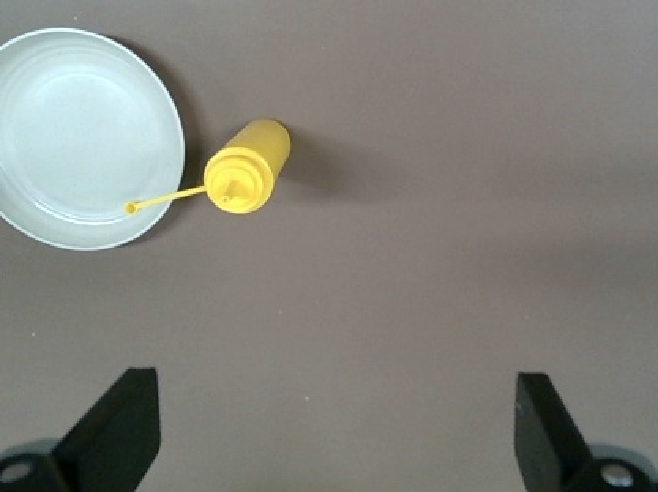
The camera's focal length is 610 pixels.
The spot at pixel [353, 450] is 0 millimetres above the table.
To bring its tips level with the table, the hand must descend 396 millimetres.
